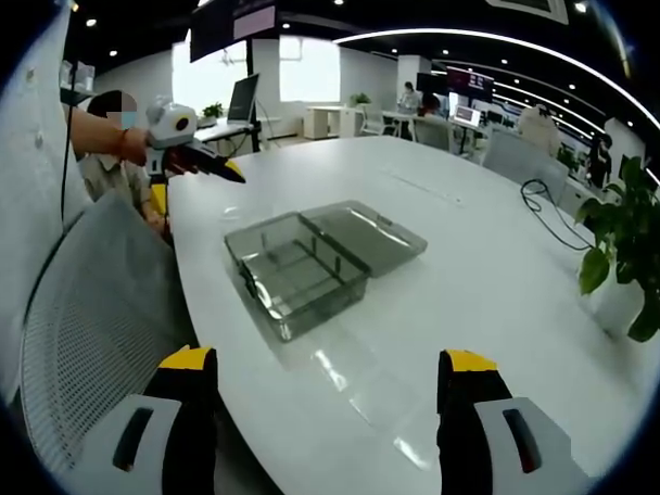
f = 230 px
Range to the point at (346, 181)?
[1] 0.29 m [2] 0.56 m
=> 2
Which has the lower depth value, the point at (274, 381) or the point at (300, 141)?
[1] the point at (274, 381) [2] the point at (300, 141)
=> 1
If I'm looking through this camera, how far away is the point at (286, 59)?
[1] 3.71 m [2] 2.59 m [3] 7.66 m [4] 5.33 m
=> 1
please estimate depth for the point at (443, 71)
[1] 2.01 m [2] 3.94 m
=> 2
